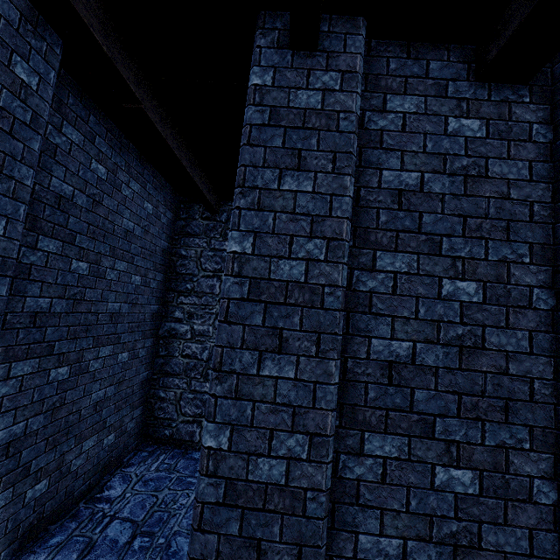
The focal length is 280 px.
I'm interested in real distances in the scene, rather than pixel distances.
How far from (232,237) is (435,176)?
1886 mm

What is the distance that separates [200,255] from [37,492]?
4891 millimetres

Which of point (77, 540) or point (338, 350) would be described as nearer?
point (338, 350)

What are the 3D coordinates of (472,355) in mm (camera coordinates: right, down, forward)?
(1585, 625, 2311)

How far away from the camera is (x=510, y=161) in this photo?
250 cm

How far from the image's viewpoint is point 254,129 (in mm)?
2398

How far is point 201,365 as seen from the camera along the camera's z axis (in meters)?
6.66

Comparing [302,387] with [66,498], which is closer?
[302,387]

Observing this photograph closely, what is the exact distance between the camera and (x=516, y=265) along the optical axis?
2.39 m

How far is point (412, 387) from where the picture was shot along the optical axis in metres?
2.29

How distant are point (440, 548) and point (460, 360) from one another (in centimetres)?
142

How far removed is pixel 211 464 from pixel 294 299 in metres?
1.37

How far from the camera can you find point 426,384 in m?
2.29

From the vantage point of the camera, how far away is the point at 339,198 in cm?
230

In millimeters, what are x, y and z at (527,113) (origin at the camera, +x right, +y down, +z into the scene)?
(2255, -1521, 2555)

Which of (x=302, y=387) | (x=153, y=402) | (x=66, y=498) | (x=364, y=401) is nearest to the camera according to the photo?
(x=302, y=387)

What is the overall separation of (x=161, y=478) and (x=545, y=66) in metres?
7.88

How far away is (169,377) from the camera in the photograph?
665 cm

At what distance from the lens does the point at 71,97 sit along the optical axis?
361 cm

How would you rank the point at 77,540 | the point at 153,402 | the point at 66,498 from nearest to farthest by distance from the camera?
the point at 77,540 < the point at 66,498 < the point at 153,402

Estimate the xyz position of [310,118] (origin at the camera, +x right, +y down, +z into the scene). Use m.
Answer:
(0.26, -1.38, 2.40)

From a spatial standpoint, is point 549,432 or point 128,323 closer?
point 549,432

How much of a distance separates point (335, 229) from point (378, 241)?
1.49 ft
